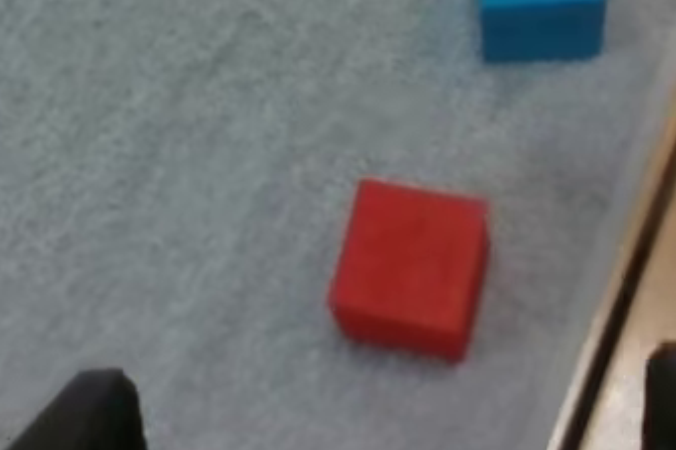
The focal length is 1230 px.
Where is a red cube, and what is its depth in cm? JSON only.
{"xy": [410, 269], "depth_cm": 35.2}
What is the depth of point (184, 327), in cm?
39.7
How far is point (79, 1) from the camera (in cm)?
45.5
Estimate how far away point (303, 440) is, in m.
0.376
